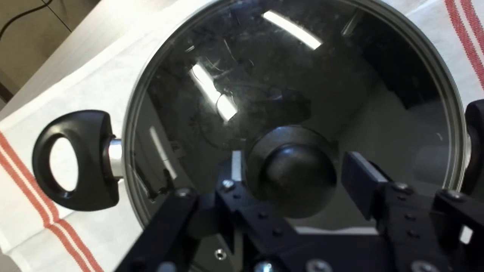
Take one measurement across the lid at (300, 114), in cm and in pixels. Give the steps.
Actual size ≈ 23.5 cm
Edges: (127, 114), (461, 114)
Size in pixels = 461 - 127 = 334 px
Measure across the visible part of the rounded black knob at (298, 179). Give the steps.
Actual size ≈ 4.3 cm
Edges: (270, 155), (327, 203)
Size in pixels = √((327 - 270)² + (203 - 155)²) = 75 px
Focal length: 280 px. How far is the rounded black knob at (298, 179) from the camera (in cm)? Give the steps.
Depth = focal length · actual size / size in pixels = 280 · 4.3 / 75 = 16.1 cm
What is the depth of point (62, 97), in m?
0.313
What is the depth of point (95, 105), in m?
0.313
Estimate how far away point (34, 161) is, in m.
0.209
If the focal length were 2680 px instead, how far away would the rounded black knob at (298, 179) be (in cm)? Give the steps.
Depth = focal length · actual size / size in pixels = 2680 · 4.3 / 75 = 153.7 cm
